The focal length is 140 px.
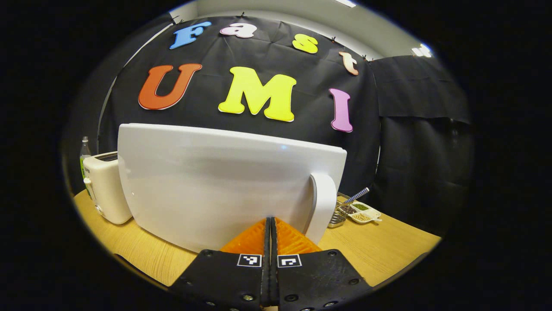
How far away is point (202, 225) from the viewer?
12.9 centimetres

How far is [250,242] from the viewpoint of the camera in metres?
0.092

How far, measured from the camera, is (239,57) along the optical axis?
48.1 centimetres

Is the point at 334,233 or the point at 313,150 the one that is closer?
the point at 313,150

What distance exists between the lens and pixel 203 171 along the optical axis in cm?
12.1

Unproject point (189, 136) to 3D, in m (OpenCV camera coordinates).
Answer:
(-0.081, -0.022, 0.112)

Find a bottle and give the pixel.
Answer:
(84, 151)

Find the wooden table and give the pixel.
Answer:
[388, 246]

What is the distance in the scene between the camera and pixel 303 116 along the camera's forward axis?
609 millimetres

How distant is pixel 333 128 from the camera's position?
0.644 meters

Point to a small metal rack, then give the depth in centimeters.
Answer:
[338,216], 34.1 centimeters

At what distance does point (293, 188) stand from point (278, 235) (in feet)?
0.194

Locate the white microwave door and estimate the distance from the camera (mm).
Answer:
(224, 181), 128 mm

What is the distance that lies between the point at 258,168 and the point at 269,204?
0.154 ft

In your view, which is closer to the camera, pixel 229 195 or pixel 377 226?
pixel 229 195

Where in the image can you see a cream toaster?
(105, 188)

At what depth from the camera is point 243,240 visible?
94 mm

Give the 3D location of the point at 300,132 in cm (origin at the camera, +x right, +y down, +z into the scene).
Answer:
(12.1, -12.9, 60.6)

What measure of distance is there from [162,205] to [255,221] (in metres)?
0.115

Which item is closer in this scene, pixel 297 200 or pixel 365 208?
pixel 297 200

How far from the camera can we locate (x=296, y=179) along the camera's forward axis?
0.144 metres

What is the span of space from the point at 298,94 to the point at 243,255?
2.247 feet
